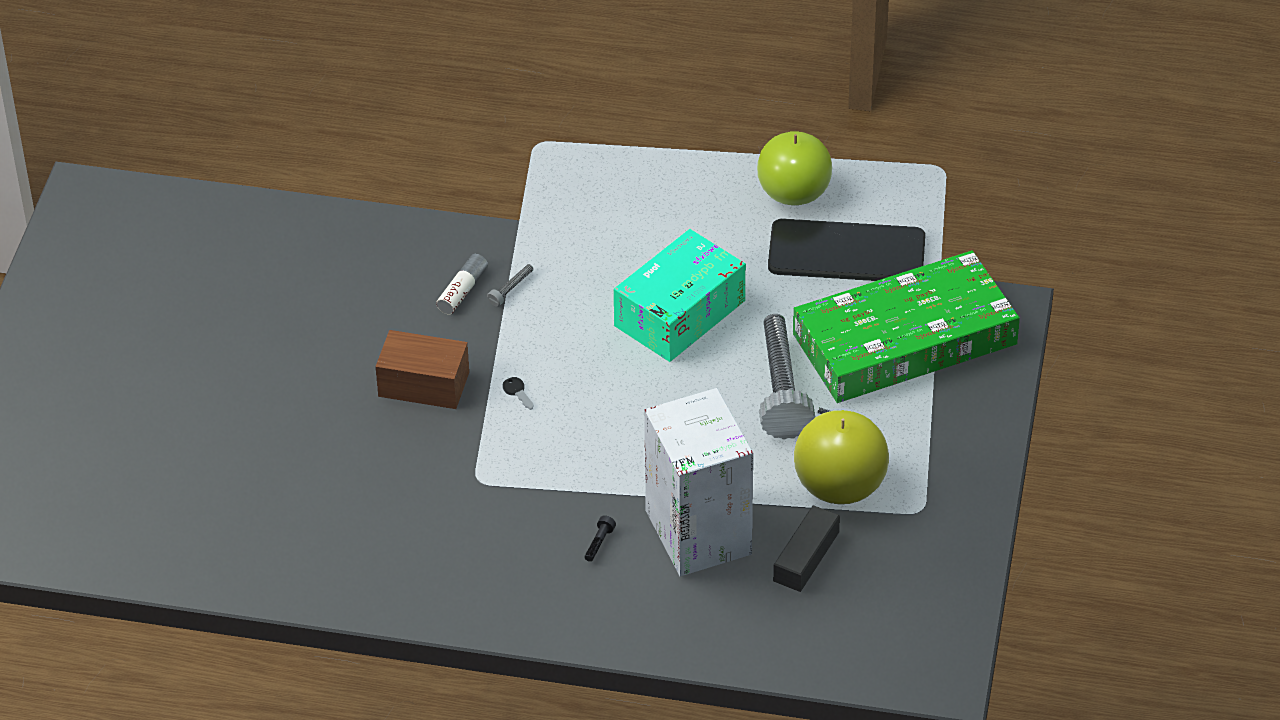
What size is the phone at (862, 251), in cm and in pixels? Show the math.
Physical span ~ 14.0 cm
Edges: (770, 246), (923, 255)
Span in pixels = sqrt((923 - 770)**2 + (255 - 246)**2) = 153 px
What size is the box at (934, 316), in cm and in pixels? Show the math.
Physical span ~ 18.5 cm
Edges: (808, 357), (1003, 295)
Span in pixels = sqrt((1003 - 808)**2 + (357 - 295)**2) = 205 px
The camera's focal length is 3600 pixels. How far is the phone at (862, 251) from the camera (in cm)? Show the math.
Depth = focal length * physical span / span in pixels = 3600 * 14.0 / 153 = 329.4 cm
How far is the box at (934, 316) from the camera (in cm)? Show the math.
Depth = focal length * physical span / span in pixels = 3600 * 18.5 / 205 = 324.9 cm
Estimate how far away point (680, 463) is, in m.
2.950
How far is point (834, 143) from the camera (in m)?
4.768
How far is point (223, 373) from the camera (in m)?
3.206
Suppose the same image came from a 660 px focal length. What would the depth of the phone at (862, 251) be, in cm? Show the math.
Depth = focal length * physical span / span in pixels = 660 * 14.0 / 153 = 60.4 cm
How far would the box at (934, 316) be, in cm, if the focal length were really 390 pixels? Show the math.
Depth = focal length * physical span / span in pixels = 390 * 18.5 / 205 = 35.2 cm
